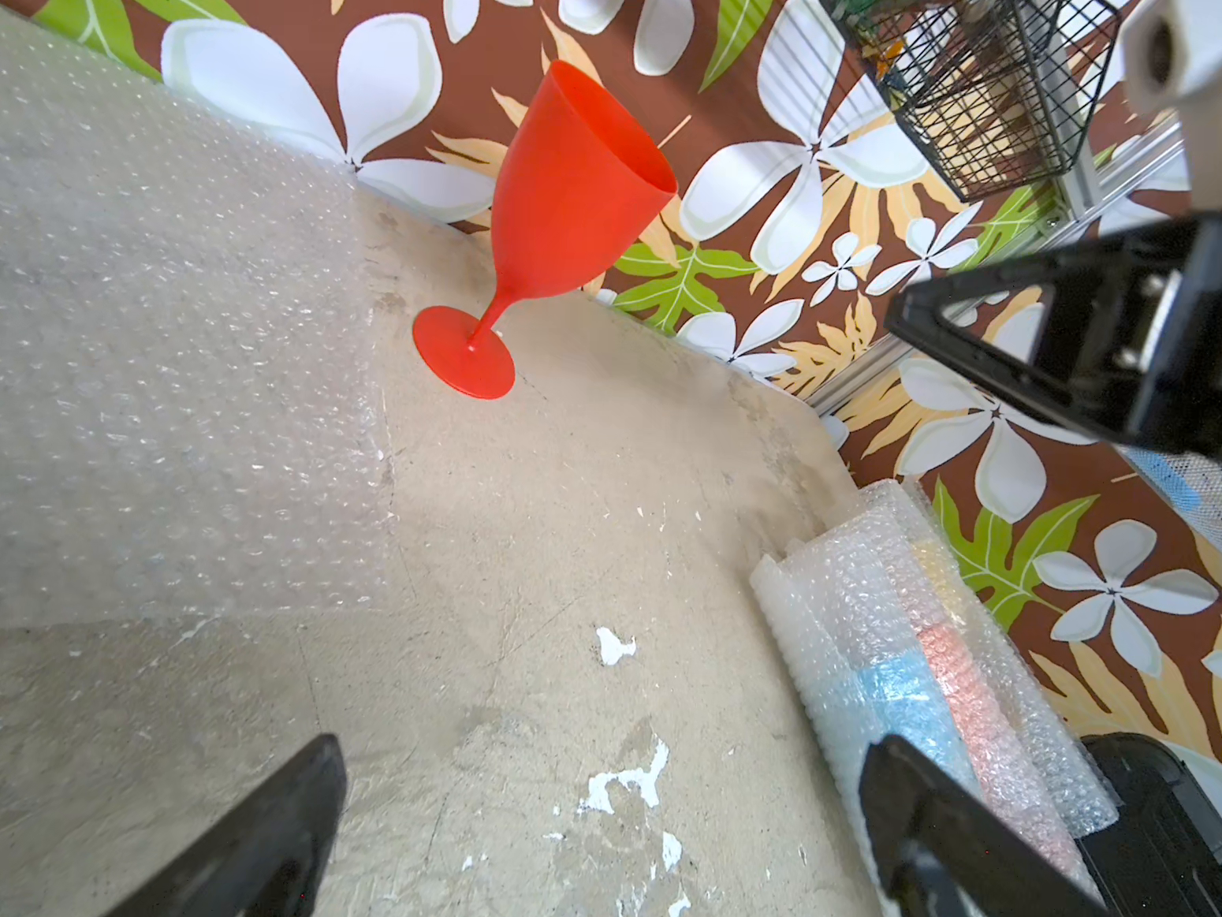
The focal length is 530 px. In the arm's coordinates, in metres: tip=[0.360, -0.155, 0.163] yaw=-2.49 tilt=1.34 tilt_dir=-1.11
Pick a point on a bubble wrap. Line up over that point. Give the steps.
Bubble wrap: pixel (120, 435)
Going straight down, the gripper lands at: (331, 898)
Gap right in the picture: about -0.129 m
Gap up in the picture: about 0.123 m
Picture right, in the arm's axes = (cos(yaw), sin(yaw)) = (cos(-2.49), sin(-2.49)) = (-0.795, -0.606)
Picture up, in the arm's axes = (-sin(yaw), cos(yaw)) = (0.606, -0.795)
Move = gap right * picture right + gap up * picture up = -0.129 * (-0.795, -0.606) + 0.123 * (0.606, -0.795) = (0.177, -0.020) m
Goal = tip + move = (0.360, -0.155) + (0.177, -0.020) = (0.537, -0.175) m
Length of the move = sqrt(0.177^2 + (-0.020)^2) = 0.178 m
Lined up before moving (within 0.02 m)? 0.178 >= 0.02, so no
